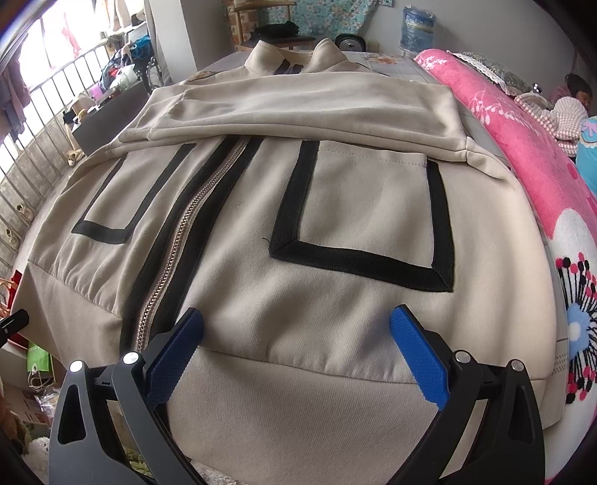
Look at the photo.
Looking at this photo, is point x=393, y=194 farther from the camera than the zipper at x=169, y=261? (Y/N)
Y.

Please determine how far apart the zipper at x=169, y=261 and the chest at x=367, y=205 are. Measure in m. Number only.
0.137

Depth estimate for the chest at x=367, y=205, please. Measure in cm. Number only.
15.0

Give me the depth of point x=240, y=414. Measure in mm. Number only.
91

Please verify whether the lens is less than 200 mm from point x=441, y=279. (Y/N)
Y.

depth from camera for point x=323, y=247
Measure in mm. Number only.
134

